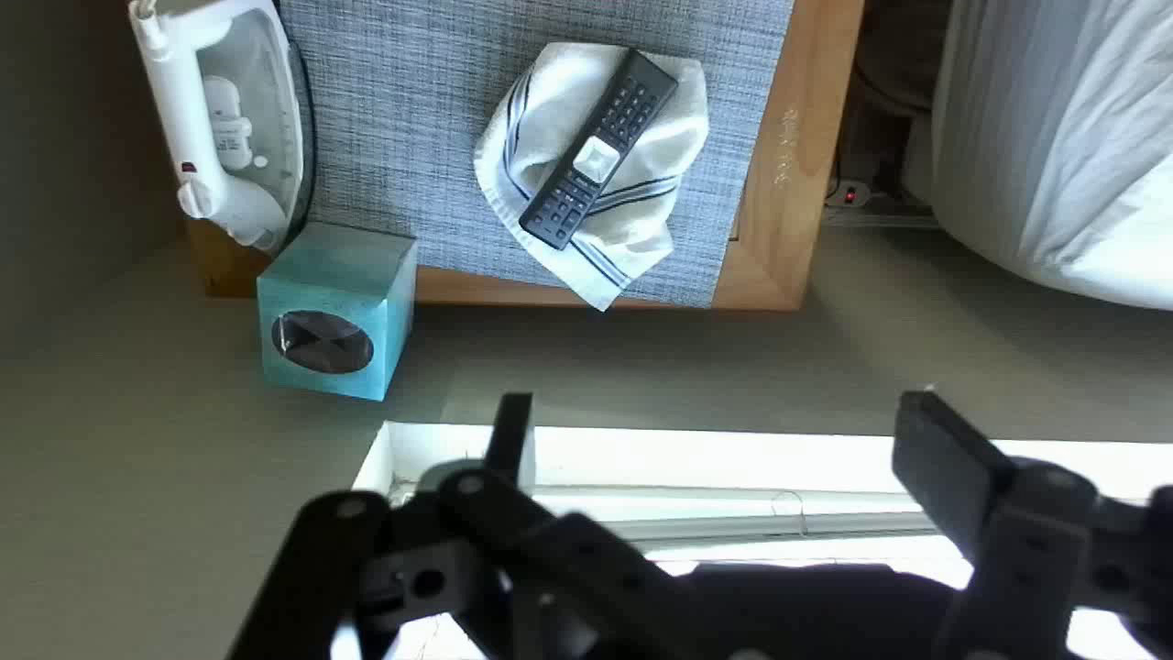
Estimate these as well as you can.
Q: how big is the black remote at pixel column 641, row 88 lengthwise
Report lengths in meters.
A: 0.185 m
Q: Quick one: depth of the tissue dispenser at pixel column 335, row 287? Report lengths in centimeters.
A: 58.4 cm
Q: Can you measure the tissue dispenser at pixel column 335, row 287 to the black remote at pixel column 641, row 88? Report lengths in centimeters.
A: 31.7 cm
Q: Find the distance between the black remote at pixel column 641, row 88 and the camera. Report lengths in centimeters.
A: 58.4 cm
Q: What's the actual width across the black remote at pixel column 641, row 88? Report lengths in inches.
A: 1.8 in
